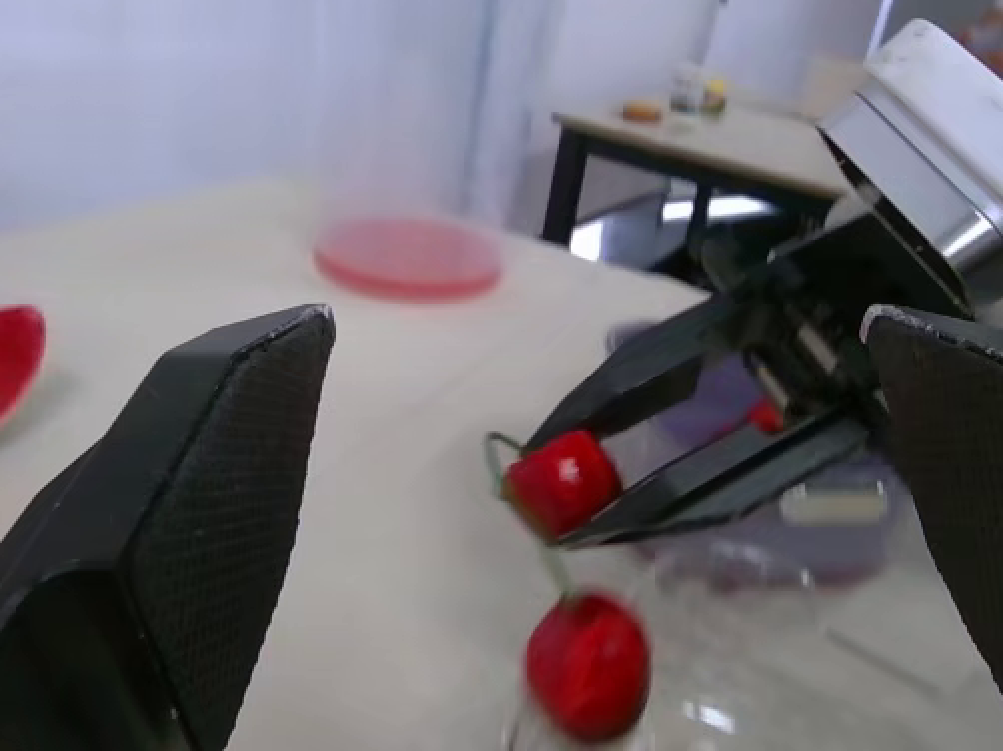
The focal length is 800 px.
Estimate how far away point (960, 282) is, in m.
0.14
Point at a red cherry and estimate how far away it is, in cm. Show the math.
Pixel: (588, 660)
Opposite edges: (526, 668), (650, 668)
Span in pixels = 650 - 526 = 124 px
Physical span ≈ 2.7 cm
Distance = focal length × physical span / span in pixels = 800 × 2.7 / 124 = 17.4 cm
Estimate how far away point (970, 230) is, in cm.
13.4
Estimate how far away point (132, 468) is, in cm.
6.1
